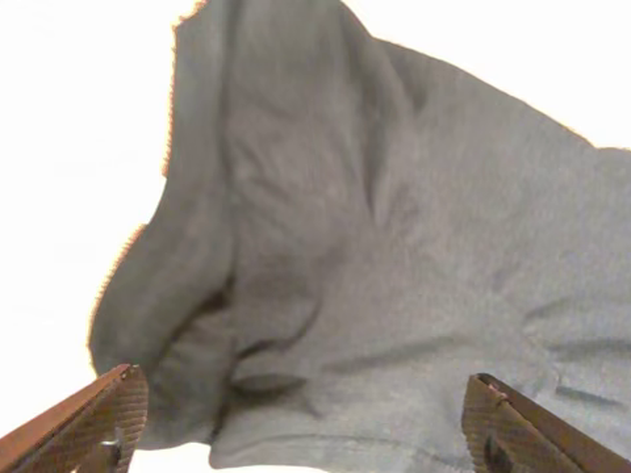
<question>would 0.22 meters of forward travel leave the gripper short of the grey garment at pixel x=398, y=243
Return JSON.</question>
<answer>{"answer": false}</answer>
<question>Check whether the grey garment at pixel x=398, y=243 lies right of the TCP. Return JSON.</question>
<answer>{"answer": true}</answer>
